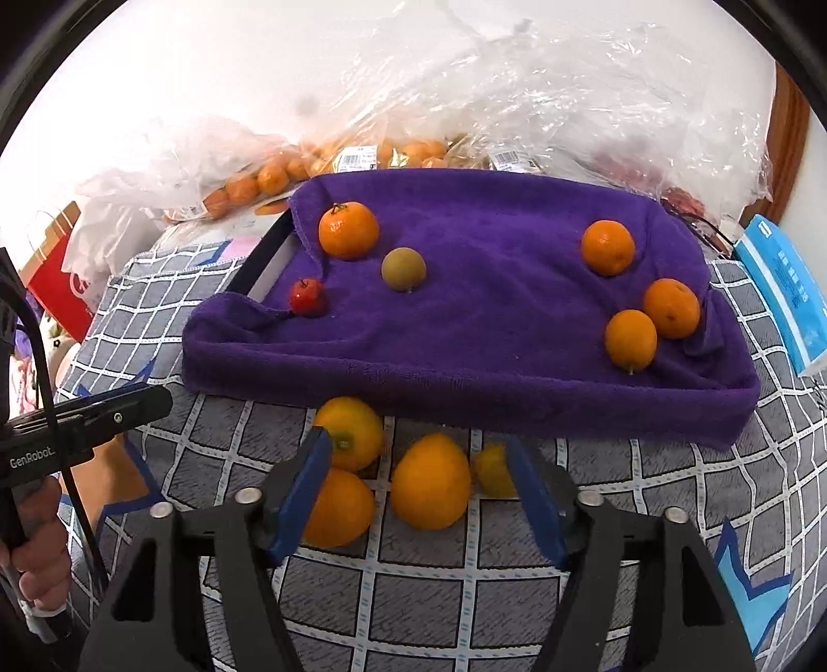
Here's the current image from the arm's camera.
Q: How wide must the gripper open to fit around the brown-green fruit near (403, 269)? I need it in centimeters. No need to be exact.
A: Probably around 3 centimeters.
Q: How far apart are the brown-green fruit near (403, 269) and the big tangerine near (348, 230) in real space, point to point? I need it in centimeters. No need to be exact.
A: I'd say 5 centimeters.
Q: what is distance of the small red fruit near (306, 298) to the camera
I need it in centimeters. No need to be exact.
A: I'd estimate 18 centimeters.
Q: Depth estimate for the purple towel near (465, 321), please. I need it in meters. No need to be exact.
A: Roughly 0.18 meters from the viewpoint.
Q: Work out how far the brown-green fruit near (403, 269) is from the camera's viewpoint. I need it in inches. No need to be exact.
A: 7 inches from the camera.
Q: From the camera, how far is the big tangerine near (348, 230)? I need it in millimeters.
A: 201 millimeters from the camera.
